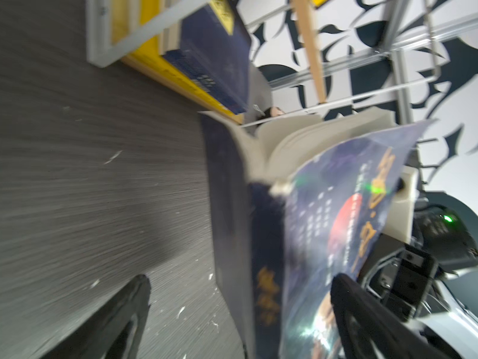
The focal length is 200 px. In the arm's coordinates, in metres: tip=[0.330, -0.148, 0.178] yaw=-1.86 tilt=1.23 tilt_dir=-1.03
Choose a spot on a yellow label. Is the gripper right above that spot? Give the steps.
Yellow label: pixel (226, 18)
Spot straight below the gripper: (237, 287)
Error right in the image ≈ 0.096 m (measured in the arm's xy plane; from this camera angle, the point appears left of the landing spot)
Error up in the image ≈ 0.312 m
Image right, in the arm's axes = (cos(yaw), sin(yaw)) = (cos(-1.86), sin(-1.86)) = (-0.285, -0.958)
Image up, in the arm's axes = (-sin(yaw), cos(yaw)) = (0.958, -0.285)
Move = error right × image right + error up × image up = 0.096 × (-0.285, -0.958) + 0.312 × (0.958, -0.285) = (0.272, -0.181) m
Target = tip + move = (0.330, -0.148) + (0.272, -0.181) = (0.602, -0.329) m
Distance to move = √(0.272² + (-0.181)²) = 0.327 m
Lined up (within 0.02 m)? 0.327 ≥ 0.02, so no
